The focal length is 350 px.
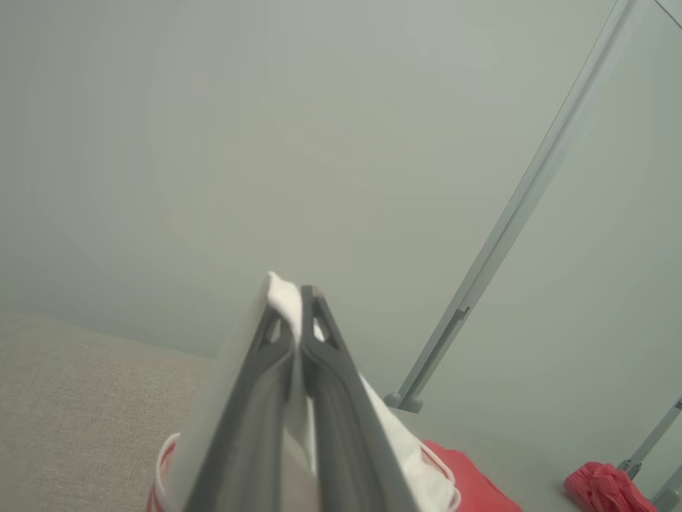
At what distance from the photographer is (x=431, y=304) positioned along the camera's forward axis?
79.1 centimetres

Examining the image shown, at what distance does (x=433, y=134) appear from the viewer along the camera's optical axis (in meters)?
0.676

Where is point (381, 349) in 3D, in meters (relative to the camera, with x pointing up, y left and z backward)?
(-0.210, -0.088, -0.787)

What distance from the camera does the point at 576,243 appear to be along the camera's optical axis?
2.801 feet

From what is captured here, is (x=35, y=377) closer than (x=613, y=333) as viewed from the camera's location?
Yes

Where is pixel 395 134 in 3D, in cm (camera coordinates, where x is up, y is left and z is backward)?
(21.8, -9.6, -65.4)

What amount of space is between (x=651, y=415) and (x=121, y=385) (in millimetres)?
1491

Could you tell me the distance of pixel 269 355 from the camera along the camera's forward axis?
0.246 ft

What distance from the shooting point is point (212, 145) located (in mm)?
565

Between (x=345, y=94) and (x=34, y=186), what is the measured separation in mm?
528

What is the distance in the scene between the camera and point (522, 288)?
852 millimetres

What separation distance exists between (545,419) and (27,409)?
3.872 ft

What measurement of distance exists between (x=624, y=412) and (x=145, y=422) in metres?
1.355

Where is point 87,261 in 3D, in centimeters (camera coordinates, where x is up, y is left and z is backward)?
(-0.8, 43.6, -55.1)

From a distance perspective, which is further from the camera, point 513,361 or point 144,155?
point 513,361

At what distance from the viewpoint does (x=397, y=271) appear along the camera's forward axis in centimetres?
74.1

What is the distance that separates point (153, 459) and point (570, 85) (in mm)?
905

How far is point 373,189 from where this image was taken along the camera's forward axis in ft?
2.208

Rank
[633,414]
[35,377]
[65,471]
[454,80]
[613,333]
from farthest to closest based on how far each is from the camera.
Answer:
[633,414], [613,333], [454,80], [35,377], [65,471]

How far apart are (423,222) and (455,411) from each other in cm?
52.3

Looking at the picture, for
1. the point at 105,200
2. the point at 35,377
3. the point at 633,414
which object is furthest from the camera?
the point at 633,414

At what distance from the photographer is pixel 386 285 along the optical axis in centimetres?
74.2

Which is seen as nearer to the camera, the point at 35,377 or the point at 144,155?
the point at 35,377
